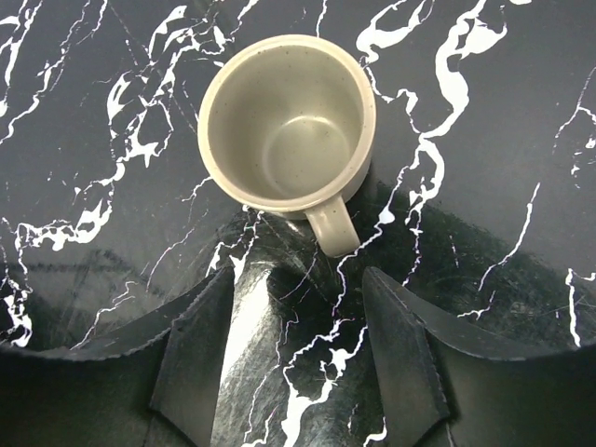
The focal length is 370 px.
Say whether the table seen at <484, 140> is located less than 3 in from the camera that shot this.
no

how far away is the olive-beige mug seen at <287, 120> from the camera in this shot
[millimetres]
approximately 174 mm

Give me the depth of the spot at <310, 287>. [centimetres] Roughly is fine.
approximately 17 cm

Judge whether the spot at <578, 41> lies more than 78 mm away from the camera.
yes

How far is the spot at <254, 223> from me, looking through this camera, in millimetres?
approximately 184 mm

